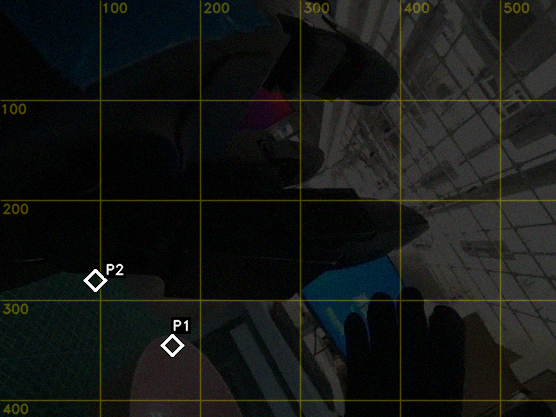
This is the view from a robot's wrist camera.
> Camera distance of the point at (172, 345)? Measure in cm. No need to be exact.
33 centimetres
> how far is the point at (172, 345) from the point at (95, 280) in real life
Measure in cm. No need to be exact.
16 centimetres
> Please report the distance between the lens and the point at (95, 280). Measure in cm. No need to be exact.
42 centimetres
